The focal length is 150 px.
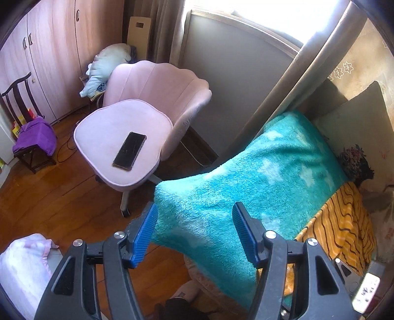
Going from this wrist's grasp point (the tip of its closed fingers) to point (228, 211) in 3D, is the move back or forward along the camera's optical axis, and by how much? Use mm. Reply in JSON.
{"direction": "forward", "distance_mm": 63}

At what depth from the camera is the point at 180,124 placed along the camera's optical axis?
505 mm

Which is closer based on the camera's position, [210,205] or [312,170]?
[210,205]

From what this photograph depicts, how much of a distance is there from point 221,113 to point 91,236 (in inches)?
43.37

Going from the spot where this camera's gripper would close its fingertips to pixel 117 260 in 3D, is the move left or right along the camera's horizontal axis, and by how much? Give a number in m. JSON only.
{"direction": "left", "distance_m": 0.037}

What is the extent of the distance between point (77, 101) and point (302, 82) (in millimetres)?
1693

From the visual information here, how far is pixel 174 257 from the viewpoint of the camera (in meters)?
0.784

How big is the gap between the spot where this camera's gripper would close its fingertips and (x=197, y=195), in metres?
0.069

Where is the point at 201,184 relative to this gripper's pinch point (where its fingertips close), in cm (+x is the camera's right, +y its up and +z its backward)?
(1.0, 0.6, -8.0)

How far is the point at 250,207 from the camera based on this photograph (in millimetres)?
203

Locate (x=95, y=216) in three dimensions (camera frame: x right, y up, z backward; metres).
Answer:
(-0.638, -0.335, -0.778)

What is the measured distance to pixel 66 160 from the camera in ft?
2.904

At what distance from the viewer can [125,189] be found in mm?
494

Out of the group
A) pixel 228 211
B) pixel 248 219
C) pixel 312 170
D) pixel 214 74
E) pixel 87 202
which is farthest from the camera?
pixel 87 202

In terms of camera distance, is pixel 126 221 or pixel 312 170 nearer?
pixel 312 170

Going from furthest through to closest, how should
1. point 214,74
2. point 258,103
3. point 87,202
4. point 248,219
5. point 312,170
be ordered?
1. point 87,202
2. point 214,74
3. point 258,103
4. point 312,170
5. point 248,219

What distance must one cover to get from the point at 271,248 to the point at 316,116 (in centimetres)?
54.3

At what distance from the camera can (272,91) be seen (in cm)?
43.0

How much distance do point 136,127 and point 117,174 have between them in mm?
227

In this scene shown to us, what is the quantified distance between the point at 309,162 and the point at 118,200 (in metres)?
0.990

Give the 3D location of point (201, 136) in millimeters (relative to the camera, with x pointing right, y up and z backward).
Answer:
(46, 195, -1057)

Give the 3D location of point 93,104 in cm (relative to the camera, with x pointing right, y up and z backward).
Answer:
(-96.8, 57.4, -114.0)

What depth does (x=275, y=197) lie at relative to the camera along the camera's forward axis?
222 mm

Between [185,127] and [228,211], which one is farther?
[185,127]

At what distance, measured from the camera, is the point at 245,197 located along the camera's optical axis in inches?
8.24

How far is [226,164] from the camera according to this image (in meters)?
0.240

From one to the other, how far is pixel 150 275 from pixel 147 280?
0.044 meters
